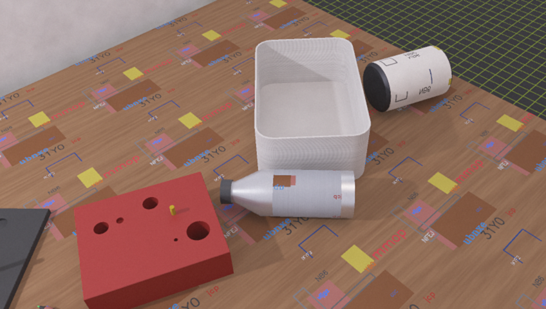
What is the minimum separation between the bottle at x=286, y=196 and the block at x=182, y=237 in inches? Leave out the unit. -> 0.4
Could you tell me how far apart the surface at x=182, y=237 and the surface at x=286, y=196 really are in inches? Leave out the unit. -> 5.0
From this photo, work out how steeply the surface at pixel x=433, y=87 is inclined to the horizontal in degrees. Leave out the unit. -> 85
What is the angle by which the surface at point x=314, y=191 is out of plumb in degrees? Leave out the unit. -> 55
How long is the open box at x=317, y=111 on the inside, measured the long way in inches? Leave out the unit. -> 8.2
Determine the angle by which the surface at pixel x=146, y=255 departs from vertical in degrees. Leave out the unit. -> 90
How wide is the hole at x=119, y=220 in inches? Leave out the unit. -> 0.3
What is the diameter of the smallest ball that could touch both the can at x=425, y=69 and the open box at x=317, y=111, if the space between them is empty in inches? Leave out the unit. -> 0.7
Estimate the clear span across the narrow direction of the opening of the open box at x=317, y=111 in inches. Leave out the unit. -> 5.4
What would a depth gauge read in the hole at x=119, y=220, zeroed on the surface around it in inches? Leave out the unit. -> 0.2
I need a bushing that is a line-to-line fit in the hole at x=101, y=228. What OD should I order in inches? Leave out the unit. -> 0.7
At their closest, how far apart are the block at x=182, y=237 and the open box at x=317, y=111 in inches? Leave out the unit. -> 3.0
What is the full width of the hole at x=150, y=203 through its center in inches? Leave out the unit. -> 0.7
